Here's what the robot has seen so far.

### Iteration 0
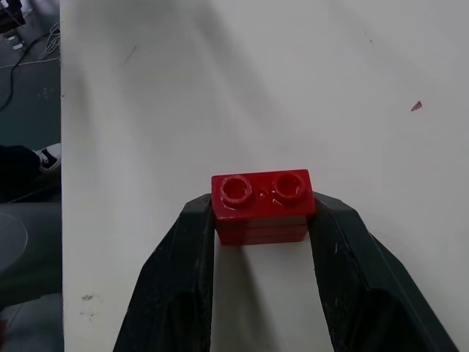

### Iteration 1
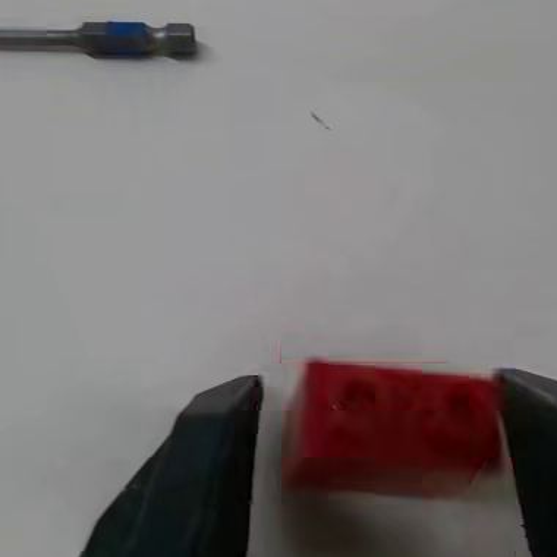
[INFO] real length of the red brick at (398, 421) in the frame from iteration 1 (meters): 0.034
